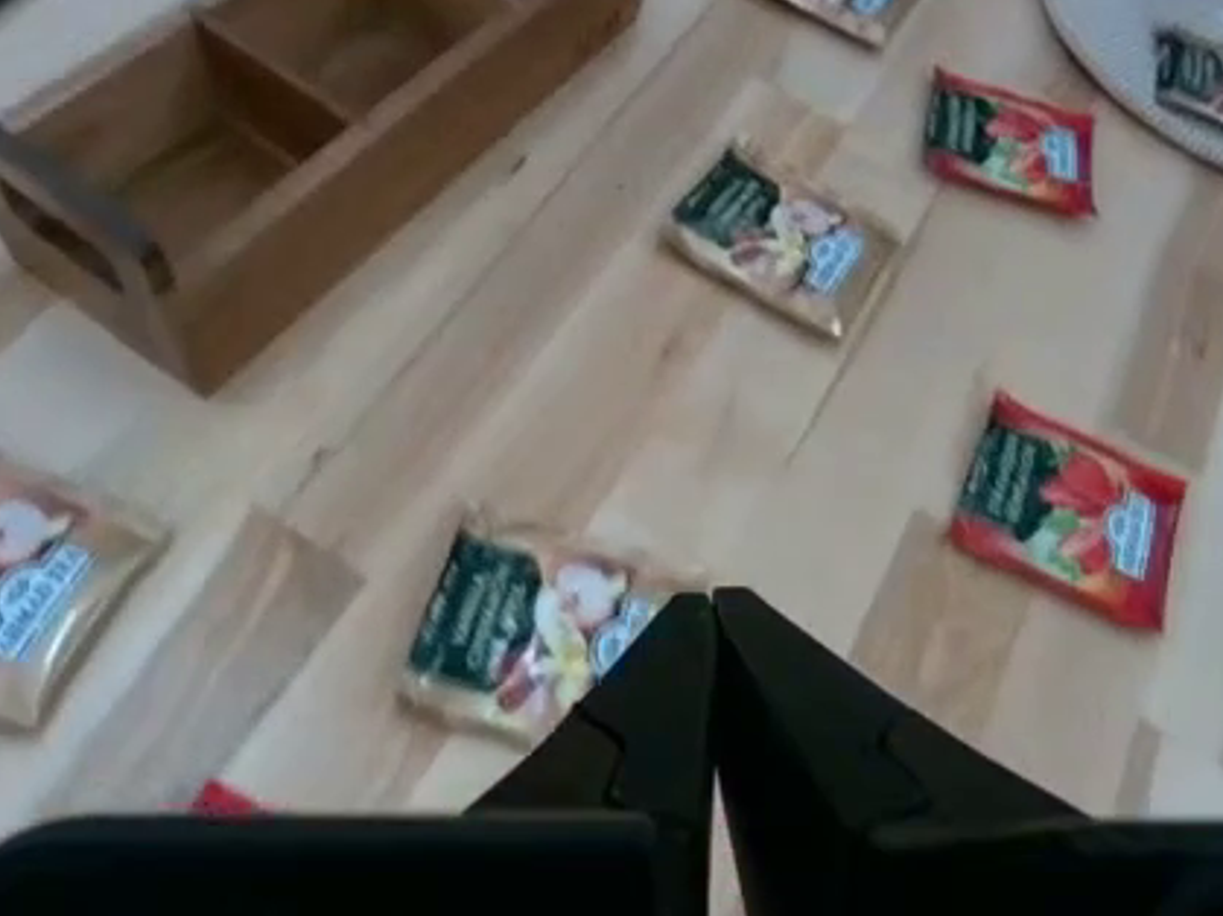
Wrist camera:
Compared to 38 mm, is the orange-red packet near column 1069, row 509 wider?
Yes
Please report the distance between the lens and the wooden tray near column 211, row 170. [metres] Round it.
0.31 m, roughly.
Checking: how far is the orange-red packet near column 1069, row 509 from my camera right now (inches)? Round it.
Close to 13 in.
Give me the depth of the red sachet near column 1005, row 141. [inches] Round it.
It's about 15 in away.
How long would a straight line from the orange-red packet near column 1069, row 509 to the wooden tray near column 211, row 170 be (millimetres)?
Around 309 mm, point to point.
